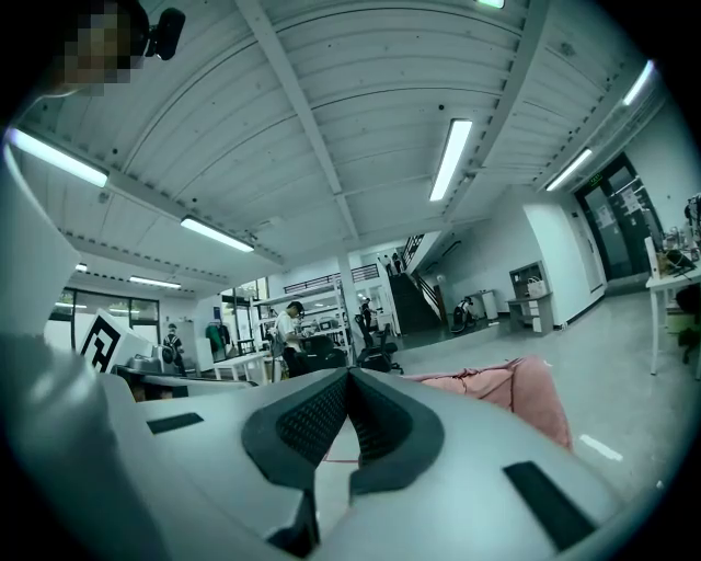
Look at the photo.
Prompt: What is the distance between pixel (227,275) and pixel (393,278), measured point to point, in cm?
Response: 481.5 centimetres or so.

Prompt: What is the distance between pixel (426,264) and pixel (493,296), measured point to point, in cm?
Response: 231.3 centimetres or so.

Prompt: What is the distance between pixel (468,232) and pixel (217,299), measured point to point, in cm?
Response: 814.4 centimetres or so.

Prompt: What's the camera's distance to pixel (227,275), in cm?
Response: It's about 361.5 centimetres away.

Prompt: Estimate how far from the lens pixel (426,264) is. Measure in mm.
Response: About 5192 millimetres.

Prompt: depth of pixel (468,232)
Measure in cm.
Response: Somewhere near 389.9 centimetres.

